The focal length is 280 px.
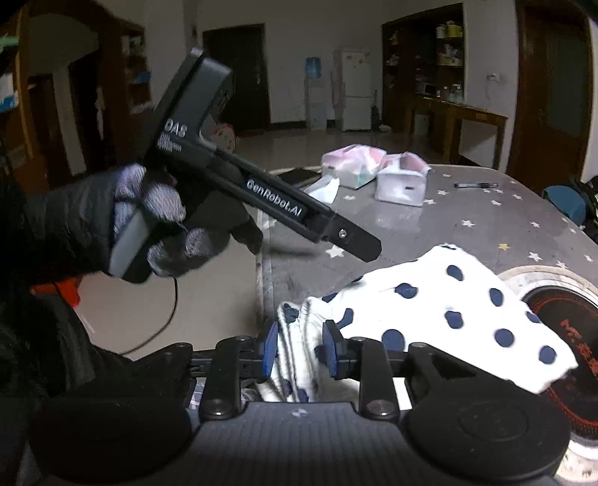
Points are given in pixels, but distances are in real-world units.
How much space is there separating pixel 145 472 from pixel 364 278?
0.212 metres

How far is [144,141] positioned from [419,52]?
4444mm

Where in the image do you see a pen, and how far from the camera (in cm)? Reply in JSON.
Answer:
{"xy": [475, 184], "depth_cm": 51.5}

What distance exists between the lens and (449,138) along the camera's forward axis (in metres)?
1.932

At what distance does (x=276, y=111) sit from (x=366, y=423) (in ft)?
15.956

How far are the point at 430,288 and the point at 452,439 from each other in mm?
200

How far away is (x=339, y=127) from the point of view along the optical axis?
13.794 feet

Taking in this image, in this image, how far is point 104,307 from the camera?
1223 mm

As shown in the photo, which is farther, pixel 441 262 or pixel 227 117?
pixel 227 117

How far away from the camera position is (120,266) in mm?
192

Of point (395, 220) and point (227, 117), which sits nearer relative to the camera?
point (395, 220)

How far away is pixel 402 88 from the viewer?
3.540 m

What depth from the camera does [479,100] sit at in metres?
2.098

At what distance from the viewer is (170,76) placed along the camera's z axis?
2952 millimetres

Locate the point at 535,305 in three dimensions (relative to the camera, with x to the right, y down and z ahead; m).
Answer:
(0.288, 0.056, 0.241)

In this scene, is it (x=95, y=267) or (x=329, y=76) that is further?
(x=329, y=76)

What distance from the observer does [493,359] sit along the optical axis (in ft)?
0.530

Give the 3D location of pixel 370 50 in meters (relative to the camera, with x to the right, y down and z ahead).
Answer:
(1.231, -3.522, 3.615)
